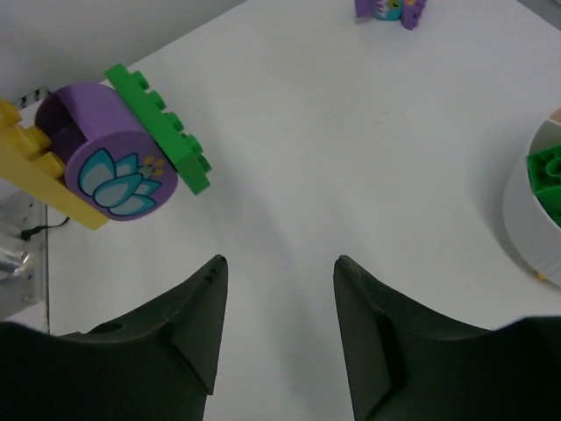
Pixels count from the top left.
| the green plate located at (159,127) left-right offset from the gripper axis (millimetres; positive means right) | -51 |
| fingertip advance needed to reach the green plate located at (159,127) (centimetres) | 4.2 |
